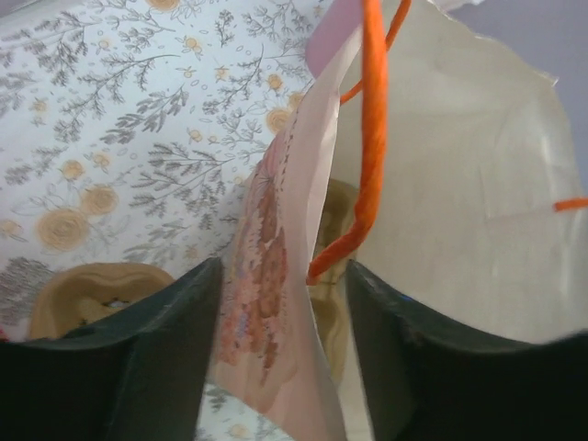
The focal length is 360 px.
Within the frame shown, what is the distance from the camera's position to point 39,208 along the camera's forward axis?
1.068 ft

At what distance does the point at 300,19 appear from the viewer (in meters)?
0.488

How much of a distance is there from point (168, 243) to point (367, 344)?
290 mm

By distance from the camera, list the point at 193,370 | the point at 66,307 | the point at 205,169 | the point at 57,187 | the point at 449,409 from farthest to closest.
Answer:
the point at 205,169 > the point at 57,187 > the point at 66,307 > the point at 193,370 > the point at 449,409

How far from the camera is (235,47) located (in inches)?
17.31

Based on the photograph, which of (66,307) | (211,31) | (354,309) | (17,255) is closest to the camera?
(354,309)

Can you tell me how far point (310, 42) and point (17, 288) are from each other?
1.390ft

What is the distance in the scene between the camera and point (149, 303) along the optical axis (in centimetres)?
9.5

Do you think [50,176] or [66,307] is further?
[50,176]

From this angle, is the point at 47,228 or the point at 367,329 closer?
the point at 367,329

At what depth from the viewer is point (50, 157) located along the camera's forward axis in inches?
13.30

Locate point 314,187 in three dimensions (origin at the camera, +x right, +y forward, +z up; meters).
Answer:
(0.011, 0.143, 0.014)

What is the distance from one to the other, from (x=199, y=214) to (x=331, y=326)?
0.177 metres

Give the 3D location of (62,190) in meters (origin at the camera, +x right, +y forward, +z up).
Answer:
(-0.211, 0.335, 0.031)

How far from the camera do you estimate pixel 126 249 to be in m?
0.345

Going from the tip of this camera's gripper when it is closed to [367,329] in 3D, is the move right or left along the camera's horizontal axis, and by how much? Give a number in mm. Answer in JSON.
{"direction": "right", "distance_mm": 26}

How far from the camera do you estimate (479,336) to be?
0.240 ft

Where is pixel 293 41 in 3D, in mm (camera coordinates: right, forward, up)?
(9, 475, 241)

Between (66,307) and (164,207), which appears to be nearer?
(66,307)

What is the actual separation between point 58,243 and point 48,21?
232 millimetres

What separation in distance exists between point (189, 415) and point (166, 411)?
24 mm

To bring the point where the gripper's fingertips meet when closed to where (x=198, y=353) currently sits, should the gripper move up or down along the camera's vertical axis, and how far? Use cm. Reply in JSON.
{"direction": "down", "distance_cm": 2.2}

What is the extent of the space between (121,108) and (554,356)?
412mm

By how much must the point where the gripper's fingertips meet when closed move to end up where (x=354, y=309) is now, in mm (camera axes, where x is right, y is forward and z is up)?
(26, -20, -13)

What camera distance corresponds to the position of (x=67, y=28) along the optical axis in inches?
14.55

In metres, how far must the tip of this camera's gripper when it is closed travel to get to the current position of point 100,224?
0.261

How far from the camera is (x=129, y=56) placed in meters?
0.387
